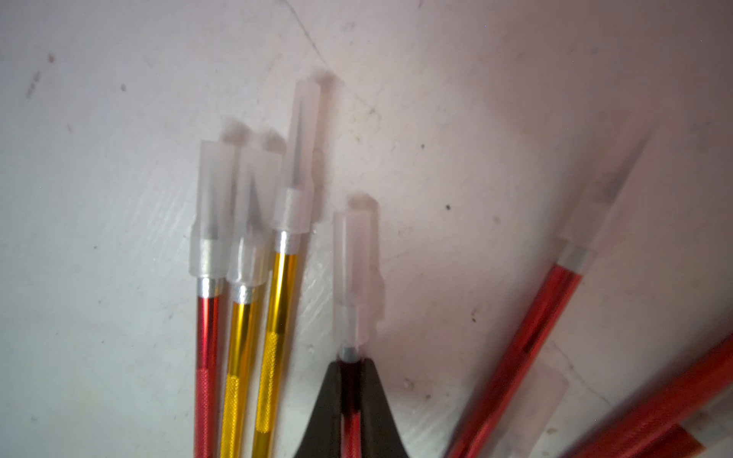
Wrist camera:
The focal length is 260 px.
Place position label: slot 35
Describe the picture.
Several red and yellow craft knives with clear caps lie on a scuffed pale surface, with dark gripper fingers around a red one at the bottom.

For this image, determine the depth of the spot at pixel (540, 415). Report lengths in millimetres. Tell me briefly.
The spot at pixel (540, 415) sits about 95 mm away.

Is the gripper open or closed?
The gripper looks closed around a handle.

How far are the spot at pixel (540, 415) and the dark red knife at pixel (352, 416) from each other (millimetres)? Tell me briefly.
70 mm or so.

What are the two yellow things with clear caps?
Capped craft knives

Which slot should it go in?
Slot 35

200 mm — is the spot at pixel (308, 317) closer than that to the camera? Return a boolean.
true

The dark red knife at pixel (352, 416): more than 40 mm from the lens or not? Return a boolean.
true

